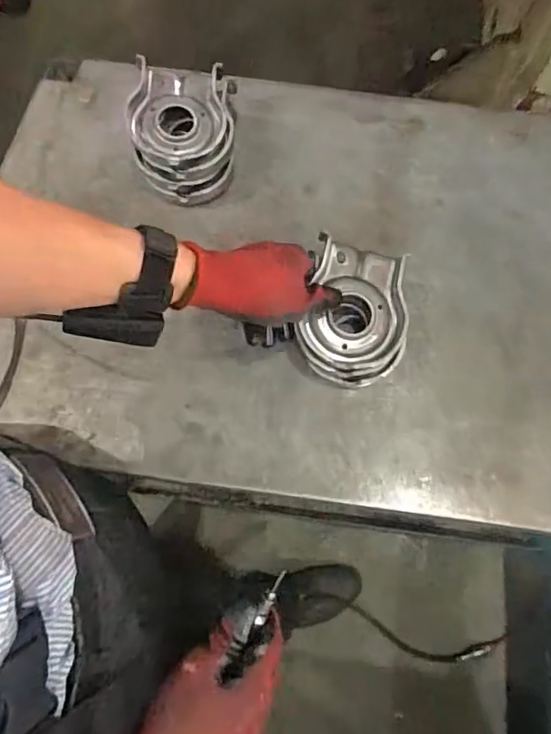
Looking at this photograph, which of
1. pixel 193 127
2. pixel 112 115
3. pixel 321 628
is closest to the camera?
pixel 193 127

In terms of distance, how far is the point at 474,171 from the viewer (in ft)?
1.972

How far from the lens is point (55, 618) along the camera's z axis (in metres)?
0.312

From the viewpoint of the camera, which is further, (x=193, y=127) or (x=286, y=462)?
(x=193, y=127)

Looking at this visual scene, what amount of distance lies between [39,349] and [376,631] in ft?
3.276

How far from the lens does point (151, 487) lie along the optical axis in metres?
1.072

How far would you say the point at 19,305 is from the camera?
1.057ft

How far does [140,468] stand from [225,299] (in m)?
0.204

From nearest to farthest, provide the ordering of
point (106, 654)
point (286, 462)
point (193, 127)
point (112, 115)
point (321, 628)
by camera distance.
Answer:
point (106, 654), point (286, 462), point (193, 127), point (112, 115), point (321, 628)

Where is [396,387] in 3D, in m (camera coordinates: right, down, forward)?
(0.123, 0.018, 0.514)

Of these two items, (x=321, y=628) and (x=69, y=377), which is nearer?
(x=69, y=377)

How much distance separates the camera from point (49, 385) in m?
0.533

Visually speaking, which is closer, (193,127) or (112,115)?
(193,127)

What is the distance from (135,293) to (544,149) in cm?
54.7

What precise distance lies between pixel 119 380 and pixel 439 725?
1003 millimetres

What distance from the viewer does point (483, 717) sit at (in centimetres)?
104.7

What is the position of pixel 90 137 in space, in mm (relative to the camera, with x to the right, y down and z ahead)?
(-223, -282, 624)

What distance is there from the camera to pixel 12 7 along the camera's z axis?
1.709 metres

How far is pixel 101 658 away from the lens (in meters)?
0.348

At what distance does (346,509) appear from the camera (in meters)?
1.077

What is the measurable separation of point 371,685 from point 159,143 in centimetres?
112.6

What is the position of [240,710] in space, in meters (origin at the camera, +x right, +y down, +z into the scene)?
(-0.022, 0.234, 0.382)

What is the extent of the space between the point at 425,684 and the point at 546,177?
1.023 m
